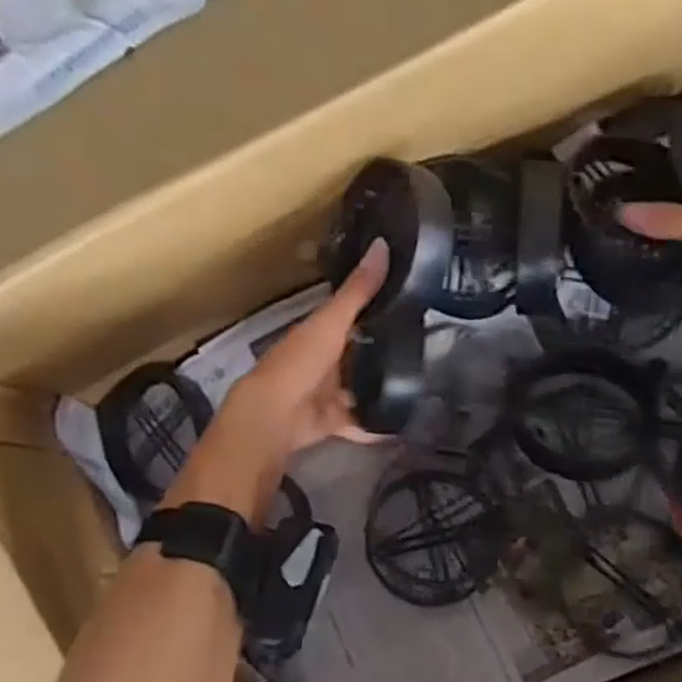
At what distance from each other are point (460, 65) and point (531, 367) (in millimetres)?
216

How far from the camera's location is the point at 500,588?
1.848 feet

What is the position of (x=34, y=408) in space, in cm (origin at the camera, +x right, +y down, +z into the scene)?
(-22.4, 5.5, 61.2)

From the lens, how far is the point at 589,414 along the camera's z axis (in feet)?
1.802

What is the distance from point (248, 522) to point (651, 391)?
1.000ft

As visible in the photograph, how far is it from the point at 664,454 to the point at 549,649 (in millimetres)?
164

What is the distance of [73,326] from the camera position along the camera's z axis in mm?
539

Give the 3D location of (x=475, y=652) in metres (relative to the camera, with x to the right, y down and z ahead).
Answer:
(0.099, 0.232, 0.553)

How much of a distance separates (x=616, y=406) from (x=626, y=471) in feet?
0.160

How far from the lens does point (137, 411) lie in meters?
0.668

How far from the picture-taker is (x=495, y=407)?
1.922ft

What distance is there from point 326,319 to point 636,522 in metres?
0.275

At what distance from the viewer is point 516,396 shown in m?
0.580

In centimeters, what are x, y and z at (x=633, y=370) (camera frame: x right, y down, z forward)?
(20.9, 2.2, 54.8)

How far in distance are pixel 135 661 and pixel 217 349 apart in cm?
32.6

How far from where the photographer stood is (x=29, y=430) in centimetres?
61.6

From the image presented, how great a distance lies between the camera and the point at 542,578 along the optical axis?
1.825ft

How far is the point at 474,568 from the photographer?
0.570 metres
